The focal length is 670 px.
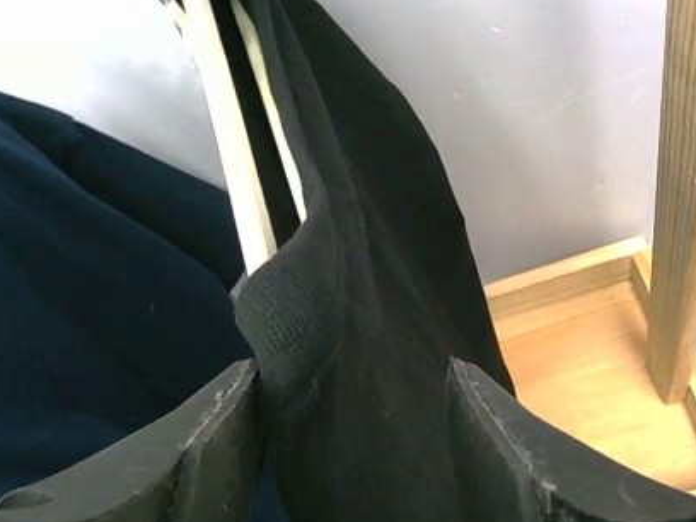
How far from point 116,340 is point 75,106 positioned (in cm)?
18.6

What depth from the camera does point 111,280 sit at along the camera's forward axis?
461 mm

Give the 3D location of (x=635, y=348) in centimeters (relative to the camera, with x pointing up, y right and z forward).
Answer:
(-7.9, 25.7, 58.8)

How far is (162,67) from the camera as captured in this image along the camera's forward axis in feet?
1.579

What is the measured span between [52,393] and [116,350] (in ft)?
0.281

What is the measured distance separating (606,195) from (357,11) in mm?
272

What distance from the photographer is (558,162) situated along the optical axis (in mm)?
536

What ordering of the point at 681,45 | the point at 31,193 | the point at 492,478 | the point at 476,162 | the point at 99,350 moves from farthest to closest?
the point at 476,162
the point at 99,350
the point at 31,193
the point at 681,45
the point at 492,478

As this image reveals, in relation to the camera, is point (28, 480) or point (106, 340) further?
point (106, 340)

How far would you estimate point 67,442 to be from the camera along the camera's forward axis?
0.356 metres

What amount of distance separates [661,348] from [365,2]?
328 millimetres

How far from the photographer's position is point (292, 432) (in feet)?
0.427

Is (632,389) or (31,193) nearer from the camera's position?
(31,193)

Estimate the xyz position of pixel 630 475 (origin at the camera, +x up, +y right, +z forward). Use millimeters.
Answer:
(-26, 35, 80)

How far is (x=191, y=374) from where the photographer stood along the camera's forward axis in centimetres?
52.4

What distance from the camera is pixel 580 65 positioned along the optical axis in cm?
45.4

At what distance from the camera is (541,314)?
25.07 inches
